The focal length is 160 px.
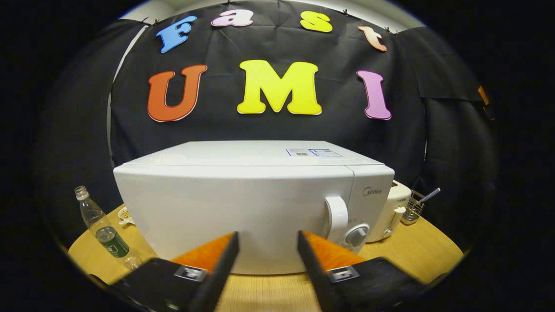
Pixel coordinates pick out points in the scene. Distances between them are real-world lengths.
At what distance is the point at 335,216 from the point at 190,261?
0.485 ft

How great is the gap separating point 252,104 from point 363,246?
2.197 ft

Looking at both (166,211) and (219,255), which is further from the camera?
(166,211)

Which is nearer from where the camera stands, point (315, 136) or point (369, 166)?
point (369, 166)

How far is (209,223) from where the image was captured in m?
0.164

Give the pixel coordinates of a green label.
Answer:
[114,244]

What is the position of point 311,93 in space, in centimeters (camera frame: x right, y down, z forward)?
(15.2, -31.5, 62.9)

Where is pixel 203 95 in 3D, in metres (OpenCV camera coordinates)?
(-0.305, -0.297, 0.564)

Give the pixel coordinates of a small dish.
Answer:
(126, 216)

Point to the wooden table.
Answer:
(264,300)

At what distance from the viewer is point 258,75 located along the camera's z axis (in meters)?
0.593

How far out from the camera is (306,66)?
608 millimetres

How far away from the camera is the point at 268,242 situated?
17.9 centimetres

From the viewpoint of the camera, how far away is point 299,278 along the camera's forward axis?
8.05 inches

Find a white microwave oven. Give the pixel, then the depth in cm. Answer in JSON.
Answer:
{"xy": [254, 202], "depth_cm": 15.9}

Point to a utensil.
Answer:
(416,205)

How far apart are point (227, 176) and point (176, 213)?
99 mm

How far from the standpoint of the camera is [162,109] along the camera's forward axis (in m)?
0.531

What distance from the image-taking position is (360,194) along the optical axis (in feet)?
0.559

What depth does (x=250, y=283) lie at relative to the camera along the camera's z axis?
0.190 metres

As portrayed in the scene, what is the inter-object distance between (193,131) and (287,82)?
0.461m

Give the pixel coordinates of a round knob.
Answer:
(357, 236)

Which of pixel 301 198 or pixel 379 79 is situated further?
pixel 379 79
